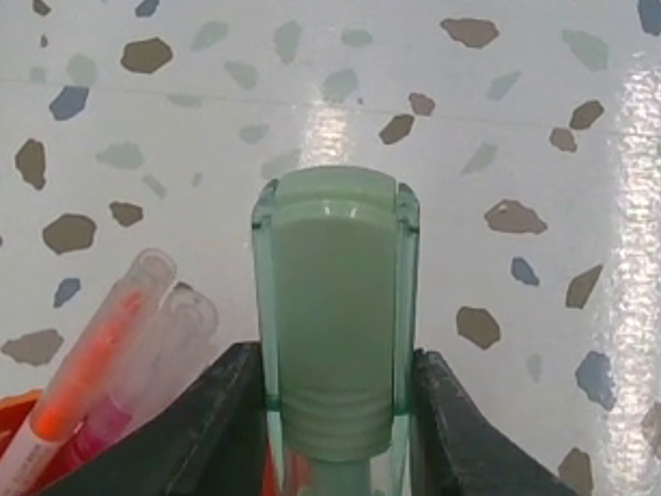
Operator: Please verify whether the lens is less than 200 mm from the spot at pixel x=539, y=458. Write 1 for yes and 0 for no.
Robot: 0
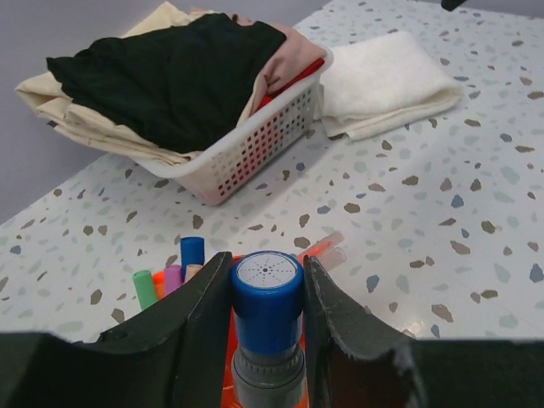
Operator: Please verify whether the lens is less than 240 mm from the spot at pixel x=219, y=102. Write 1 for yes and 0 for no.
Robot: 0
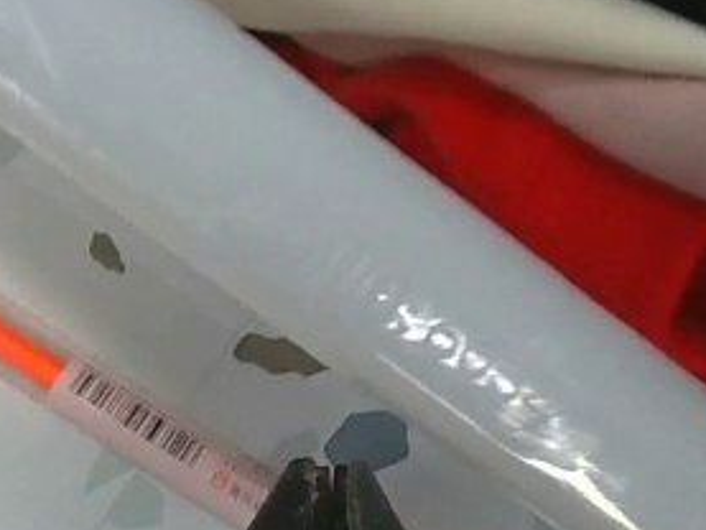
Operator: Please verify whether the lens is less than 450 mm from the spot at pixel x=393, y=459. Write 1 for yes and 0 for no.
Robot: 1
